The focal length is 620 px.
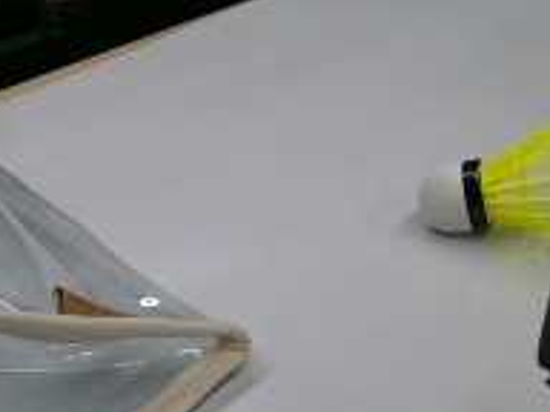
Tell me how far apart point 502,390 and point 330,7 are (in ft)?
1.605

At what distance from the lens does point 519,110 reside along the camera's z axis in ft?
1.189

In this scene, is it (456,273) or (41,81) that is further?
(41,81)

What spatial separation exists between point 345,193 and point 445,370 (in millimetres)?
116

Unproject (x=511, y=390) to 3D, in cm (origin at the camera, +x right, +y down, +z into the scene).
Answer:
(6.7, 5.3, 18.4)

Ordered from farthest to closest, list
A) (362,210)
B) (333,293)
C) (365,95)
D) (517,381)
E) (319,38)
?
(319,38) > (365,95) > (362,210) > (333,293) > (517,381)

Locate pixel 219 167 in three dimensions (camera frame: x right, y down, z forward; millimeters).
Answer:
(-30, -20, 325)

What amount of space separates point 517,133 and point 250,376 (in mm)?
213

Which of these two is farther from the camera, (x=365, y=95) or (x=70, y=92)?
(x=70, y=92)

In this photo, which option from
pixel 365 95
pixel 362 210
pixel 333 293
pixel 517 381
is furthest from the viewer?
pixel 365 95

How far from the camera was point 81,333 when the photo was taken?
0.162 meters

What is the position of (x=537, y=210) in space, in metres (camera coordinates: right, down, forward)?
(0.091, 0.002, 0.232)

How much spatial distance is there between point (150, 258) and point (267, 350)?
0.075 meters

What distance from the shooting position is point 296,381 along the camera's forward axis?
0.622 feet

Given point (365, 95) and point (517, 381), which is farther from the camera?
point (365, 95)

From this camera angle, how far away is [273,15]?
603mm

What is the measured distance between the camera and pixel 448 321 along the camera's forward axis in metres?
0.212

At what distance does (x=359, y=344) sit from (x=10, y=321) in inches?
4.29

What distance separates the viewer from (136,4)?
4.744 ft

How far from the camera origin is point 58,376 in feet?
0.640

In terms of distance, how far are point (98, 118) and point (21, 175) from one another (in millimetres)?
81

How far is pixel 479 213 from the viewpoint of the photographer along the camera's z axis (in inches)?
9.56

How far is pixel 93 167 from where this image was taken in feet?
1.101
